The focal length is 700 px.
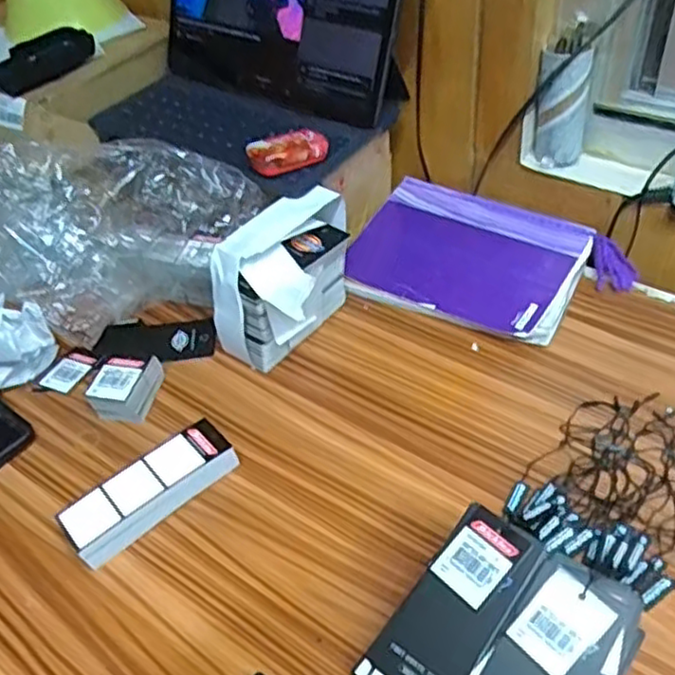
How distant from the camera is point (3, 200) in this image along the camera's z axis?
592mm

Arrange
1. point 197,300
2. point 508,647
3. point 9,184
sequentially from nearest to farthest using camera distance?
1. point 508,647
2. point 9,184
3. point 197,300

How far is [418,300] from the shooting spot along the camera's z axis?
24.57 inches

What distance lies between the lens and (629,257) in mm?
630

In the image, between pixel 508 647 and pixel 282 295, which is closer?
pixel 508 647

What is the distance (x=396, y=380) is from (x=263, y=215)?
17.3cm

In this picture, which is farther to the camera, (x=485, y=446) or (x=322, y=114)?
(x=322, y=114)

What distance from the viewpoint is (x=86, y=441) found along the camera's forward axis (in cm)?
54.9

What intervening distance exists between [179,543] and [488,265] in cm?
35.6

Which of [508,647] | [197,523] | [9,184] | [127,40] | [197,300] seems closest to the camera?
[508,647]

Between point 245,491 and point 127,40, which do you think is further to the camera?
point 127,40

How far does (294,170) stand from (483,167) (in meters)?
0.20

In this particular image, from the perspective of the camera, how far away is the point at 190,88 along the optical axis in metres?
0.73

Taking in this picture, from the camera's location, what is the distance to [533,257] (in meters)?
0.63

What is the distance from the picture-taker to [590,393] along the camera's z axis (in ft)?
1.77

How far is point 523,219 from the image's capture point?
672 mm

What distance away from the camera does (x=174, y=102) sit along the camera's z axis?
0.71m

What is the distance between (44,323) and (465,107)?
42.2cm

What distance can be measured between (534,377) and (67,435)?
0.37m

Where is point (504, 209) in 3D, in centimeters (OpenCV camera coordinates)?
(16.4, -12.6, 68.6)

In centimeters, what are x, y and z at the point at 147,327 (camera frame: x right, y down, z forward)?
(-17.5, -0.9, 64.5)

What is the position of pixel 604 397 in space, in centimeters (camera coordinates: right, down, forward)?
(20.4, 4.6, 53.6)

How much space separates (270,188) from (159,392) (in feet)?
0.64
